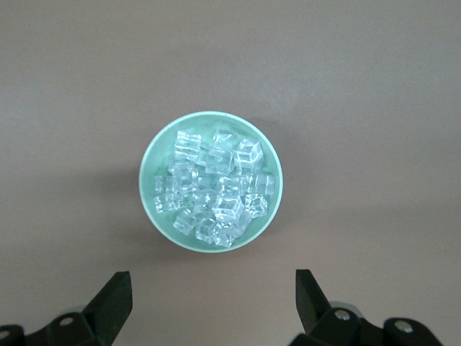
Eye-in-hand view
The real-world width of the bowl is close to 134 mm.
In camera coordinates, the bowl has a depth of 263 mm.
